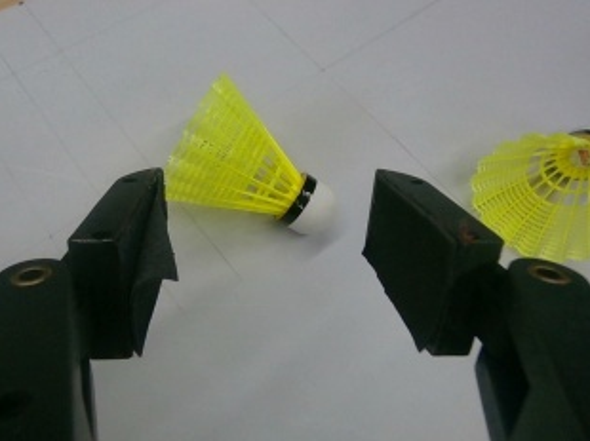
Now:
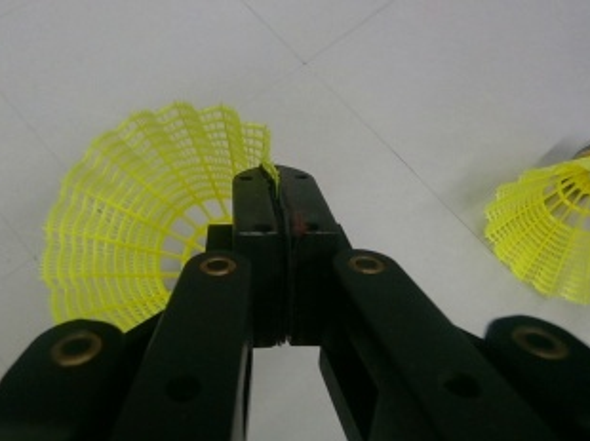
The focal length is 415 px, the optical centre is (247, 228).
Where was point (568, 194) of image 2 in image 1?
[550, 176]
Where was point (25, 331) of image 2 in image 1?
hidden
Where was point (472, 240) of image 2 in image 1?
hidden
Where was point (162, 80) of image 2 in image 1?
[208, 81]
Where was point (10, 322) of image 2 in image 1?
hidden
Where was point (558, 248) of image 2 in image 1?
[541, 220]
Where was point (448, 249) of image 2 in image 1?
hidden
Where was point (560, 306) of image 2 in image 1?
hidden
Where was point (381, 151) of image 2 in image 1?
[384, 138]
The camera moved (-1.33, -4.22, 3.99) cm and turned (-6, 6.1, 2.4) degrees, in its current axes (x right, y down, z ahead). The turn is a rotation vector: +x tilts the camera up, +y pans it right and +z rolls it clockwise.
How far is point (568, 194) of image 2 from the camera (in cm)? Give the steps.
Same point in image 1: (550, 176)
Lens distortion: small
With the camera's turn undone = (550, 176) rotated by (6, -6.1, -2.4) degrees = (489, 125)
Disparity in x = 489 - 568 = -79 px
Pixels from centre = 489 - 247 = 242 px
Depth = (focal length * move right - pixels from centre * move ahead) / disparity = (415 * (-1.33) - 242 * 3.99) / (-79) = (-551.95 - 965.58) / (-79) = -1517.53 / (-79) = 19.2 cm
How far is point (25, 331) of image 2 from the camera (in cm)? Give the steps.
Same point in image 1: hidden, so can't triangulate
Estimated depth ≈ 15.1 cm
